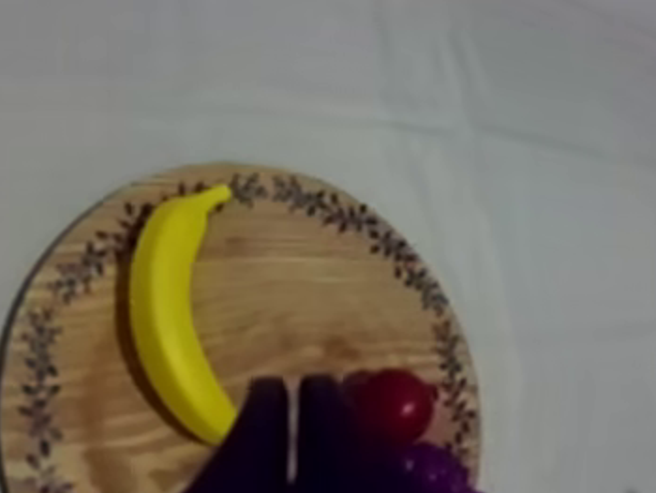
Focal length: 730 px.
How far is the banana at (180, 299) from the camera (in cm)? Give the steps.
Real size ~ 13.2 cm
Opposite edges: (178, 196), (184, 429)
Size in pixels = sqrt((184 - 178)**2 + (429 - 196)**2) = 233 px
Distance = focal length * real size / size in pixels = 730 * 13.2 / 233 = 41.4 cm
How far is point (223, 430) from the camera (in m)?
0.392
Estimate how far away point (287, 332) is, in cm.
46.3
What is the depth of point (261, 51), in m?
0.521
